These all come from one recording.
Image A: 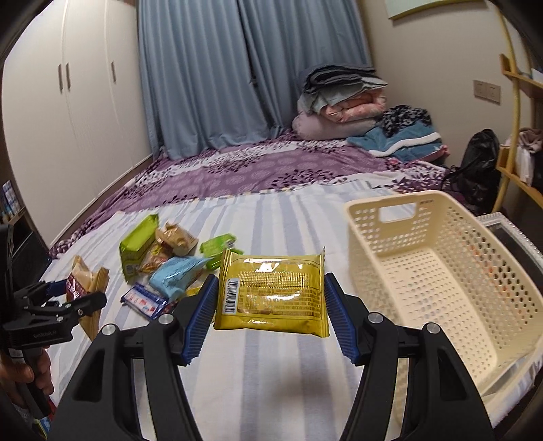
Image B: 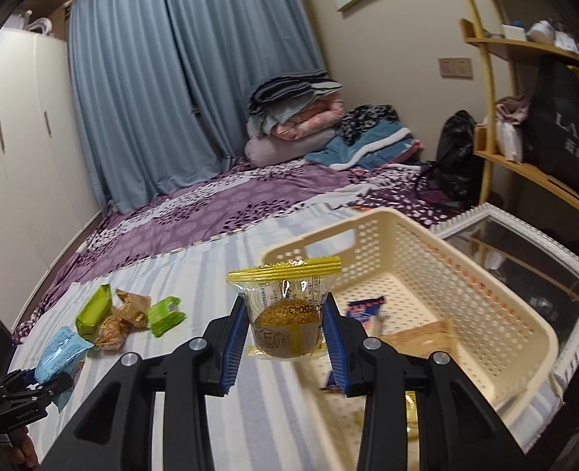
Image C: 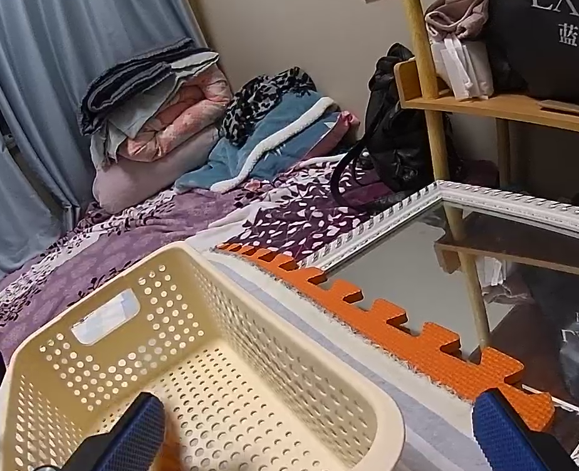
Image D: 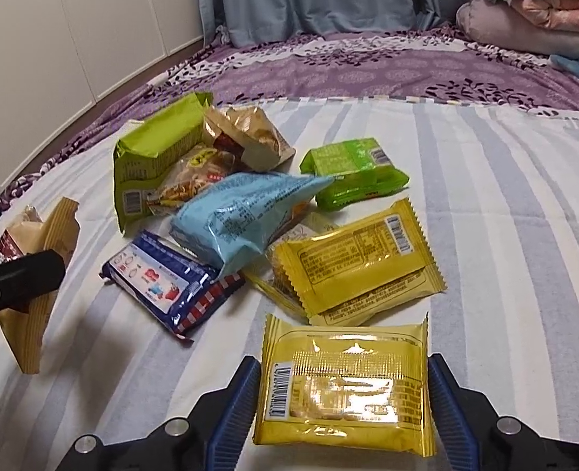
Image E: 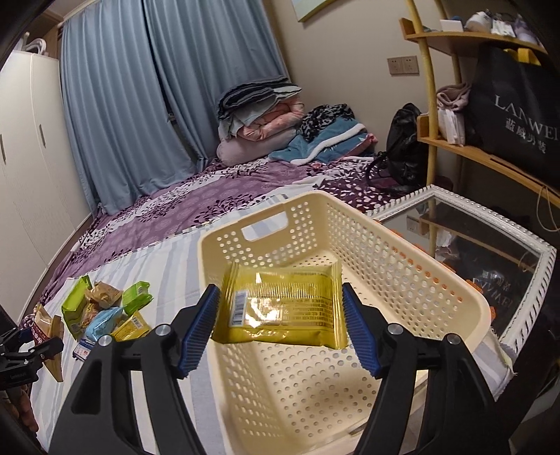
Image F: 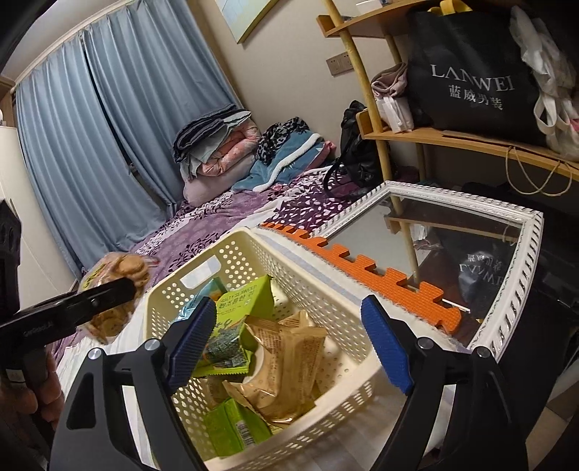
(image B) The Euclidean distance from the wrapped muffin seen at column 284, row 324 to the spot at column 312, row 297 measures 18 mm.
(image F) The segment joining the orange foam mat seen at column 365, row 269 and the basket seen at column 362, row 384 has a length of 232 mm.
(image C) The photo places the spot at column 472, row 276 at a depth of 347 mm.
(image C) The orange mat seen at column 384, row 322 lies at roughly 312 mm from the camera.
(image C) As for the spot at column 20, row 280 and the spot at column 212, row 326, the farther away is the spot at column 20, row 280.
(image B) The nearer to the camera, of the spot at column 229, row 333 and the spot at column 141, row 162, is the spot at column 229, row 333.
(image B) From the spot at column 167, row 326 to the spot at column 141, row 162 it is 1448 mm.
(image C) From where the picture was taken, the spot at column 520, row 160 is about 726 mm away.
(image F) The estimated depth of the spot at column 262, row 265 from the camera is 345 mm.
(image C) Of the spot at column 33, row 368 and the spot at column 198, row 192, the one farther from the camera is the spot at column 198, row 192.
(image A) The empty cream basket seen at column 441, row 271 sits 243 mm from the camera.
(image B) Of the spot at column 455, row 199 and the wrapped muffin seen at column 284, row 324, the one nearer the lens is the wrapped muffin seen at column 284, row 324.
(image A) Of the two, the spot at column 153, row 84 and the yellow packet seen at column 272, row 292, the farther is the spot at column 153, row 84.
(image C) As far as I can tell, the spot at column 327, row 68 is 1157 mm from the camera.
